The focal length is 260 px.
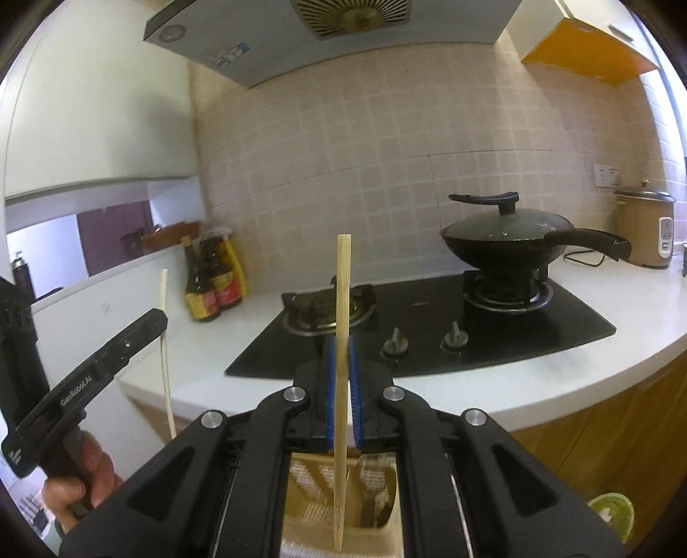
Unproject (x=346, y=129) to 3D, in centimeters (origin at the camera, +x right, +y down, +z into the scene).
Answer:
(1.2, -46.5, 72.9)

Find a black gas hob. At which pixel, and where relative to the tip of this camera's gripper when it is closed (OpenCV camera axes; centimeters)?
[430,326], offset (16.3, 5.3, 34.4)

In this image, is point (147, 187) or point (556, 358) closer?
point (556, 358)

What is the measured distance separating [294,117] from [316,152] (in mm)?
153

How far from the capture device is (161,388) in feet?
1.338

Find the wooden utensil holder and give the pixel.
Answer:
(378, 494)

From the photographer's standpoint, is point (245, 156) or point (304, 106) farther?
point (245, 156)

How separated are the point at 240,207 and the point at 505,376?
919mm

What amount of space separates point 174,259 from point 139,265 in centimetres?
14.6

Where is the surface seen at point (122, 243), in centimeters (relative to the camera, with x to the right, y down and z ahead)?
(-80.2, -13.1, 70.6)

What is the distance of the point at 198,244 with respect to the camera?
0.762m

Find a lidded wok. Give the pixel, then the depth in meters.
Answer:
[507, 241], 0.372 meters

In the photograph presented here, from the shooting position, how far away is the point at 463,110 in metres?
0.633

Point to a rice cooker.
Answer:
(644, 228)

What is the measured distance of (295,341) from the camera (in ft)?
1.734

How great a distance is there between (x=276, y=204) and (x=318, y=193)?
15.2 cm

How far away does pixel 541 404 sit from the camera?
9.14 inches

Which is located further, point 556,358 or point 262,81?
point 262,81

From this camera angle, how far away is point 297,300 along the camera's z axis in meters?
0.639

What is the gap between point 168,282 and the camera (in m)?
0.690

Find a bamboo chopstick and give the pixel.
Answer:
[342,279]

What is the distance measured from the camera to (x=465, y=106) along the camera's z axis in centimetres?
62.6
